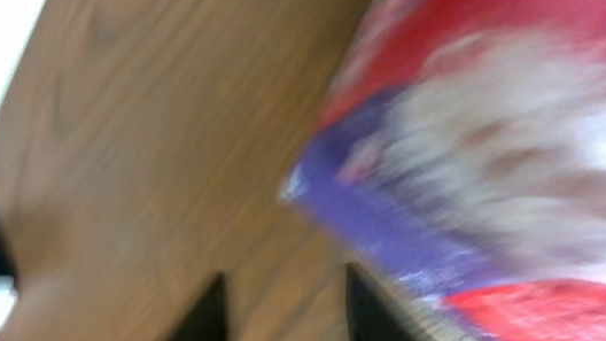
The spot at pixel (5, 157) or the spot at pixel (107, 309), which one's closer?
spot at pixel (107, 309)

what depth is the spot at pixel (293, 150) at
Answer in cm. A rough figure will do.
20

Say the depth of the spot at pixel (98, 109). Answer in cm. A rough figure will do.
28

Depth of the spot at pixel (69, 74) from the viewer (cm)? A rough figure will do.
29

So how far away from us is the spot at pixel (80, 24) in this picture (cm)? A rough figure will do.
28

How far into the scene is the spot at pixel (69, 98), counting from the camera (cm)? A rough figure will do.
29

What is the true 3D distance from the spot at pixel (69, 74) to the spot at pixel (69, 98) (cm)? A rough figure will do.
2

